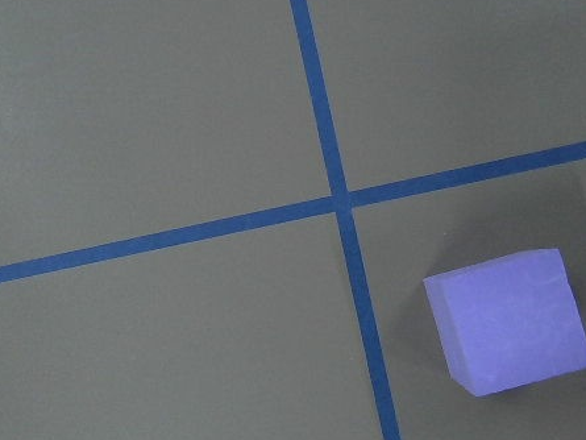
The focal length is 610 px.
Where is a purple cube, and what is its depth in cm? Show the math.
Location: (511, 318)
Edge pixels: (491, 259), (526, 385)
Apparent size = √((526 − 491)² + (385 − 259)²) = 131 px
Real size ≈ 6.3 cm
Depth = focal length × real size ÷ apparent size = 610 × 6.3 ÷ 131 = 29.3 cm
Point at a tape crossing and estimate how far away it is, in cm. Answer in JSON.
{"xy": [341, 200], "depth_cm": 37.1}
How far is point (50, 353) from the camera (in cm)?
38.3
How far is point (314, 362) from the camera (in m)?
0.369
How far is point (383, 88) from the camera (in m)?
0.371
